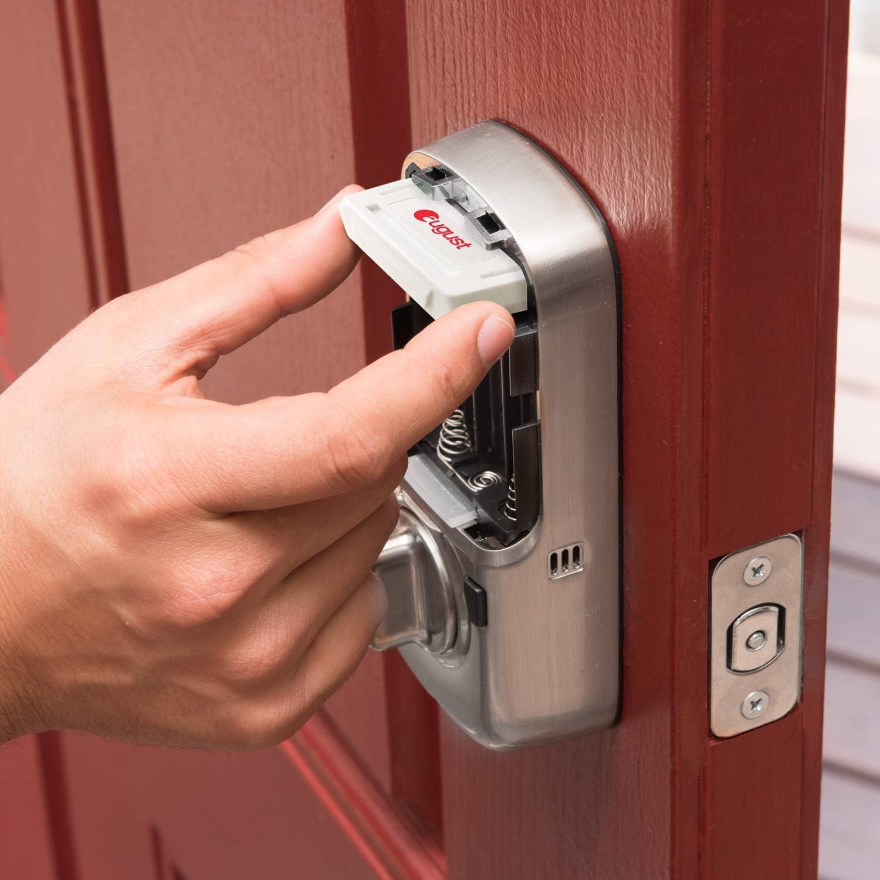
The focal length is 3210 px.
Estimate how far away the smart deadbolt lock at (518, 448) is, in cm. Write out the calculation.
Edge pixels: (471, 128), (514, 748)
True span ~ 17.9 cm
Apparent span = sqrt((514 - 471)**2 + (748 - 128)**2) = 621 px
Depth = focal length * true span / apparent span = 3210 * 17.9 / 621 = 92.5 cm
